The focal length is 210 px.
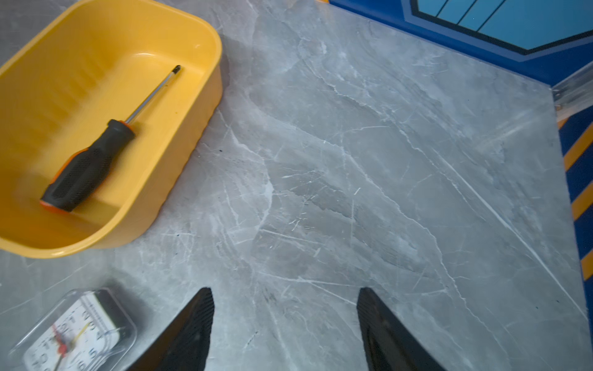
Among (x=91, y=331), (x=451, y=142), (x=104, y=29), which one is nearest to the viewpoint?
(x=91, y=331)

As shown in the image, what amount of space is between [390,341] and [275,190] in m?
0.182

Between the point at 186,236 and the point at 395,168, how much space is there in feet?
0.844

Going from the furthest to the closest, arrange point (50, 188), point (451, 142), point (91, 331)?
point (451, 142), point (50, 188), point (91, 331)

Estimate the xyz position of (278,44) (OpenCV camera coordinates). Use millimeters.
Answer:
(-18, -195, 319)

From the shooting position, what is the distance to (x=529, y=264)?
24.3 centimetres

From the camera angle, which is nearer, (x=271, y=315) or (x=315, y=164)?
(x=271, y=315)

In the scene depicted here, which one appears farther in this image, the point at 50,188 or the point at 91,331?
the point at 50,188

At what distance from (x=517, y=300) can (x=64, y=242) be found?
437 mm

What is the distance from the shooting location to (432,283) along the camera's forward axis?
22.4 cm

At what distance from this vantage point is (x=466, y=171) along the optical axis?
0.909 ft

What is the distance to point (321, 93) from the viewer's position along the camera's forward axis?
0.295 metres

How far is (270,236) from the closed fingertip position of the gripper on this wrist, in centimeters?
13.0

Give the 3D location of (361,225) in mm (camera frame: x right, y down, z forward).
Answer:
(80, 49, 237)

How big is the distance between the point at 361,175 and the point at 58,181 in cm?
30.7

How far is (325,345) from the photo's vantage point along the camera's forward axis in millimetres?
195

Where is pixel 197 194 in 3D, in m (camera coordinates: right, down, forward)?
(-0.103, 0.014, 0.228)

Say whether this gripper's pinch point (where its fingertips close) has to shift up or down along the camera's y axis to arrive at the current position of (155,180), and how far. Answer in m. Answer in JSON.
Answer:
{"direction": "up", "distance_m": 0.050}

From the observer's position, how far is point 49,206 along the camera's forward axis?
0.642 feet

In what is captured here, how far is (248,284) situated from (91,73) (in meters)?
0.290

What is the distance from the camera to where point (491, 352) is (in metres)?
0.208

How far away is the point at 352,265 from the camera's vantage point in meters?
0.222

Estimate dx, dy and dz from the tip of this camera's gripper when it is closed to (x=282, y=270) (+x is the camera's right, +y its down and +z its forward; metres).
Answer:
(-0.008, 0.035, 0.118)

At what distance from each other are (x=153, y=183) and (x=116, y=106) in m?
0.148

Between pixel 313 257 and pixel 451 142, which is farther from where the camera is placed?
pixel 451 142

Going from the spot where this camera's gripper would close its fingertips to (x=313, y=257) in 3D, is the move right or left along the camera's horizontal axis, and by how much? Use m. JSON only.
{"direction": "right", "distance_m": 0.025}

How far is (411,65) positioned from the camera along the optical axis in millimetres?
334
